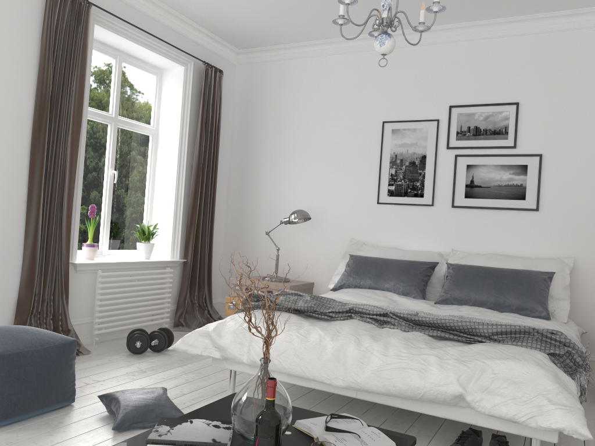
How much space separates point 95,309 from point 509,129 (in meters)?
3.83

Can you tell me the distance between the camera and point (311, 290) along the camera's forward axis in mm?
5042

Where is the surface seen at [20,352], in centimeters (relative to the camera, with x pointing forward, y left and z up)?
(255, 137, -64)

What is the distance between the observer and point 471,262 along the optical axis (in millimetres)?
4322

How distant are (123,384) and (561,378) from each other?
2496mm

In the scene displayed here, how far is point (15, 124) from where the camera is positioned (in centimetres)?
360

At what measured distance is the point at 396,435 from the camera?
1.92m

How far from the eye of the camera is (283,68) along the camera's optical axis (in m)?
5.60

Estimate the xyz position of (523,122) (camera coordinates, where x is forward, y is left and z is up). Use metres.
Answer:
(4.46, -1.96, 0.87)

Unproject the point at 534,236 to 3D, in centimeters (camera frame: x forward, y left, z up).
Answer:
(438, -202, -12)

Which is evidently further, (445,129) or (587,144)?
(445,129)

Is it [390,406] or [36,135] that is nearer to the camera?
[390,406]

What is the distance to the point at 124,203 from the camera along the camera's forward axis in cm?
499

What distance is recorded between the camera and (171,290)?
496 centimetres

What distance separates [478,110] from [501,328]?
2554 millimetres

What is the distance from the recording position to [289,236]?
215 inches

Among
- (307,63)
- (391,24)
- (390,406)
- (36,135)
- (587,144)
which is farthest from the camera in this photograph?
(307,63)

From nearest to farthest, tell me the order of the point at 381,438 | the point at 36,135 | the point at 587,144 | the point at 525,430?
the point at 381,438 → the point at 525,430 → the point at 36,135 → the point at 587,144

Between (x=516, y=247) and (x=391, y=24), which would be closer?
(x=391, y=24)

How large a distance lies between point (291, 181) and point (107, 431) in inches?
135

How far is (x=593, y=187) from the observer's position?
13.8 feet

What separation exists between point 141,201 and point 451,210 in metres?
3.02

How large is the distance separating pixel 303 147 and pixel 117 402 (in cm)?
343
